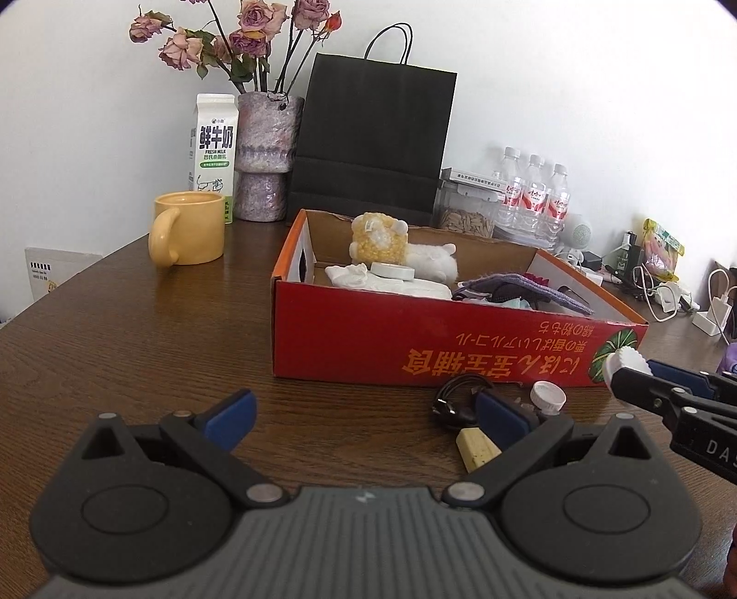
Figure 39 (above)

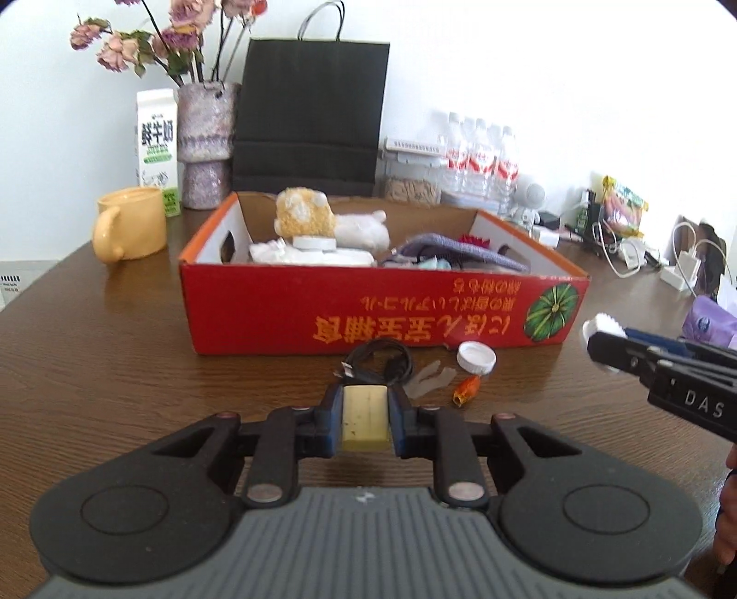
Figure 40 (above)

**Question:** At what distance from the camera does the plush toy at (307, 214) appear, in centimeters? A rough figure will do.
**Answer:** 31 cm.

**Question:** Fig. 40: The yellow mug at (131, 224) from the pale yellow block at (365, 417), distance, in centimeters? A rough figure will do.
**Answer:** 38 cm.

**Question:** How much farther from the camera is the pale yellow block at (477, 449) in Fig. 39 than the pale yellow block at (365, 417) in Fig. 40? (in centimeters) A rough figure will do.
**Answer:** 5 cm.

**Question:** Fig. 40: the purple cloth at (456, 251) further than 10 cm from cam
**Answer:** Yes.

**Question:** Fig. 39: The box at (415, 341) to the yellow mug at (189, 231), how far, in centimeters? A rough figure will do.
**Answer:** 29 cm.

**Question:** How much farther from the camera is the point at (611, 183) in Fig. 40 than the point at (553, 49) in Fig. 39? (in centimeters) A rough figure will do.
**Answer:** 16 cm.

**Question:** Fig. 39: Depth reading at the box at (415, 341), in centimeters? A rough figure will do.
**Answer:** 22 cm.

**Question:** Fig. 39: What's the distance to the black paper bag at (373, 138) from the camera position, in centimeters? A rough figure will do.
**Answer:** 54 cm.

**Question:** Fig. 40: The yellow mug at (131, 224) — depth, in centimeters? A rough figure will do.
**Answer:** 33 cm.

